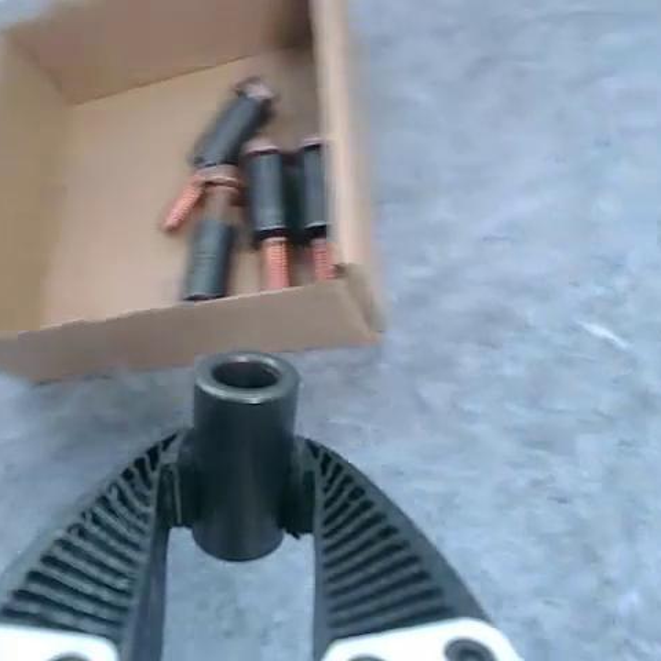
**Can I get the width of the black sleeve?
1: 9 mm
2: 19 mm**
2

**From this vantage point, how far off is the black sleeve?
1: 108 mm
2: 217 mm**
1

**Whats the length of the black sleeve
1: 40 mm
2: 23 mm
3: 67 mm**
1

